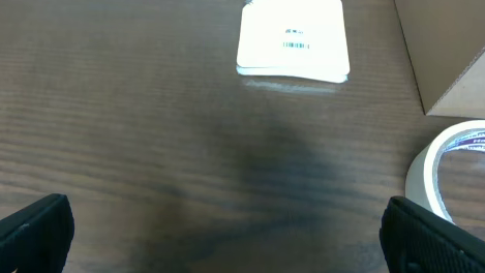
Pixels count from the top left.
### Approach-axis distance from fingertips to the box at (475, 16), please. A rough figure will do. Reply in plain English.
About 11 centimetres along the axis.

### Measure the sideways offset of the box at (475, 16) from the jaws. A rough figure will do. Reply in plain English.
Just about 13 centimetres to the right.

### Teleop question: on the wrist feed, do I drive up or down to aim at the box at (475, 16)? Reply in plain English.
Looks like up.

